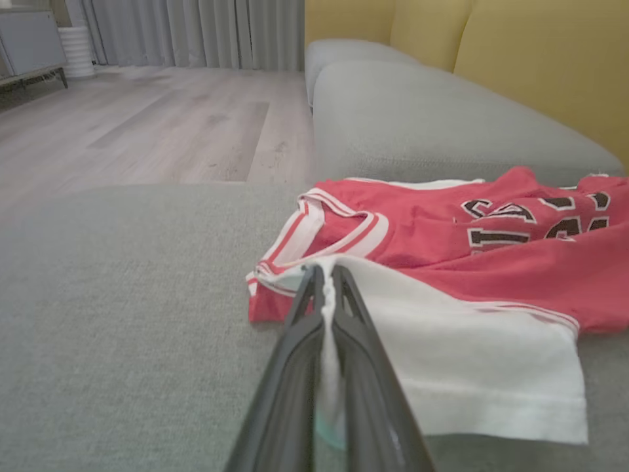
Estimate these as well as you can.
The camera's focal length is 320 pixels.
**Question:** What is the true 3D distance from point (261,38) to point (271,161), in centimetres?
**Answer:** 238.0 cm

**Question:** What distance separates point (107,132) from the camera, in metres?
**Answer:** 1.554 m

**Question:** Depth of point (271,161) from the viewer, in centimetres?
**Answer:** 133.9 cm

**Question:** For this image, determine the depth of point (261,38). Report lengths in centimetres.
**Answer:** 309.9 cm

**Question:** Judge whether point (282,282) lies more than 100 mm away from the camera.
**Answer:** Yes

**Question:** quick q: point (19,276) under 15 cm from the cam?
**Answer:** No

